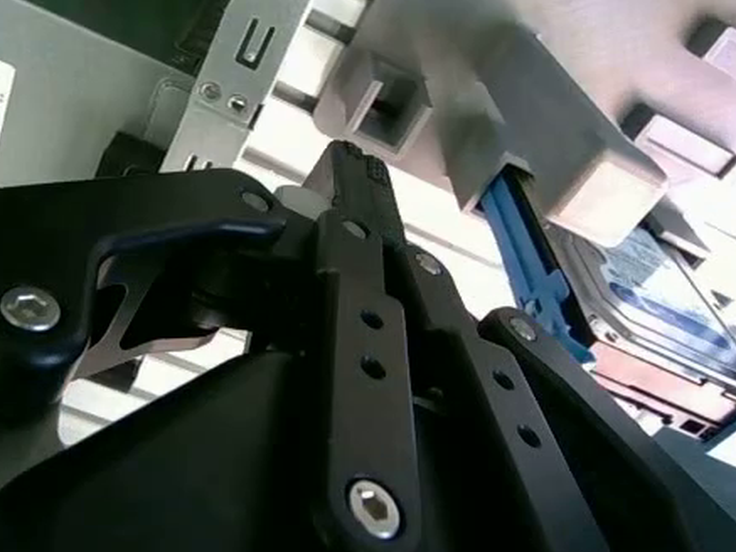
How much greater is the camera distance to the spot at 342,162 than to the spot at 250,305 (cm)?
4.3 centimetres.
Is the spot at 418,36 further back in the scene than the spot at 329,185? True or false?
True.
please estimate depth for the spot at 135,130
Report lengths in cm.
17.0 centimetres.
Give me the range from the camera to the spot at 164,69. Report lengths in cm.
16.2 centimetres.
Distance of the spot at 186,458 from the lens (cm)?
6.9 centimetres.
